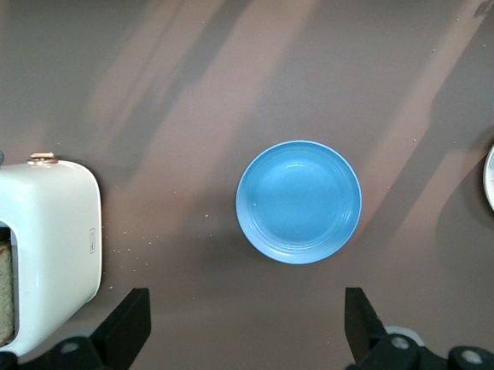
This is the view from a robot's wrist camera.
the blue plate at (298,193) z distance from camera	54.1 cm
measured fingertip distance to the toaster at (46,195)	34.3 cm
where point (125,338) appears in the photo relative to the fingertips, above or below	below
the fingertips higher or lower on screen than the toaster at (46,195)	lower
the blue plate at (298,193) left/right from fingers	right by 5.6 cm
